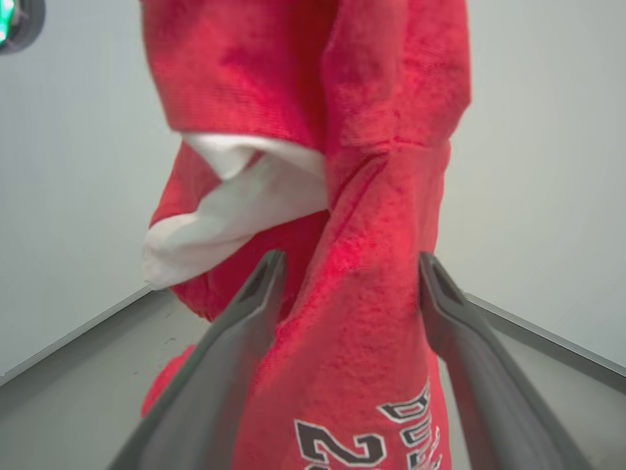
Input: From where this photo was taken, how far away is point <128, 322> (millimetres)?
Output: Roughly 663 mm.
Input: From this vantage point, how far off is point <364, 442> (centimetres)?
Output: Roughly 10.8 cm from the viewpoint.
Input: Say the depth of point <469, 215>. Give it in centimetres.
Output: The depth is 54.7 cm.
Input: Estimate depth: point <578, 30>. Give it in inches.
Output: About 13.8 in from the camera.
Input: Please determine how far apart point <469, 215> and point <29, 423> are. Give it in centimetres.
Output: roughly 79.2 cm
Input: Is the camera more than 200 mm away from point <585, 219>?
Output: yes
